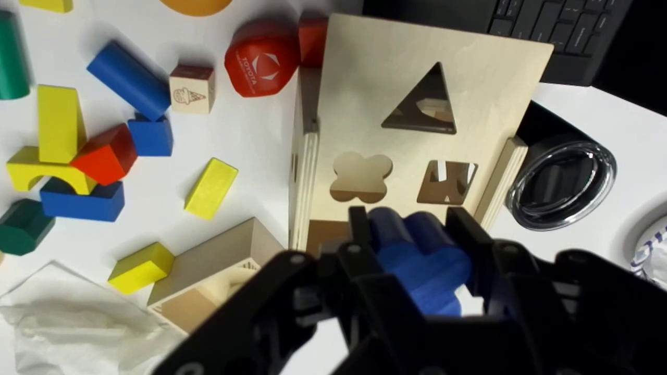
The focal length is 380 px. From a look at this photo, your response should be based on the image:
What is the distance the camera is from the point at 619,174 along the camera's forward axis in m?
0.440

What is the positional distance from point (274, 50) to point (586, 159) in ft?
0.735

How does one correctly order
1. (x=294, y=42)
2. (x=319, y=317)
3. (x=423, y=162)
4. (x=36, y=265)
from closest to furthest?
1. (x=319, y=317)
2. (x=423, y=162)
3. (x=294, y=42)
4. (x=36, y=265)

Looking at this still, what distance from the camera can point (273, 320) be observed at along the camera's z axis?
97 millimetres

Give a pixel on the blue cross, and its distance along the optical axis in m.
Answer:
(425,267), 0.136 m

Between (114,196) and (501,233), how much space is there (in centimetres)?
43.4

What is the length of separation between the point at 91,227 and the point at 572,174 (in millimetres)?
445

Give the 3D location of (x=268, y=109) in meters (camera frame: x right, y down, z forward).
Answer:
(-0.062, -0.072, 0.348)

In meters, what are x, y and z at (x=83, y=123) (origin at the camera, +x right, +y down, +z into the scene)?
(-0.224, -0.058, 0.338)

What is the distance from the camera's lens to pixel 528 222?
0.268 metres

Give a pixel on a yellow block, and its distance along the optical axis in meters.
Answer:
(60, 124), 0.324 meters

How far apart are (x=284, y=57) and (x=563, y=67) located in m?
0.250

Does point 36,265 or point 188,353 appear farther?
point 36,265

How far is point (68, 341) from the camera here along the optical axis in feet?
1.369

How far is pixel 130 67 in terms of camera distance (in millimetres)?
298

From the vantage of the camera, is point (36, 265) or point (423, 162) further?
point (36, 265)

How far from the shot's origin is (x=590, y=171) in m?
0.253

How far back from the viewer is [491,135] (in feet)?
0.777

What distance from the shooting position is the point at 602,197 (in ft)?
0.840
